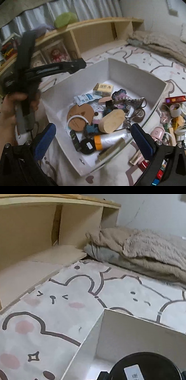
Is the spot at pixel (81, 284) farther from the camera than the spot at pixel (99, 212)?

Nope.

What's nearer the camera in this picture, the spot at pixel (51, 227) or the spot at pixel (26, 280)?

The spot at pixel (26, 280).

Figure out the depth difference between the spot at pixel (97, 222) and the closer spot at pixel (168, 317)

397 millimetres.

